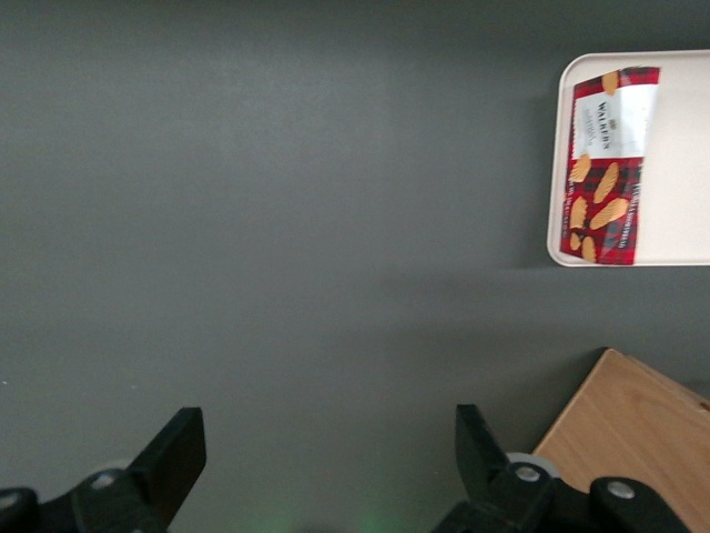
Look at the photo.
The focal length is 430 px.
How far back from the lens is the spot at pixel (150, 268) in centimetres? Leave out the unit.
60.6
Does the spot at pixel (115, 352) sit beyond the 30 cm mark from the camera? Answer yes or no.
yes
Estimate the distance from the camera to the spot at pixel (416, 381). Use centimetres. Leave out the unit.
62.9
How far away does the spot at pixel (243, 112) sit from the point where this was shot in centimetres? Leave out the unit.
55.4
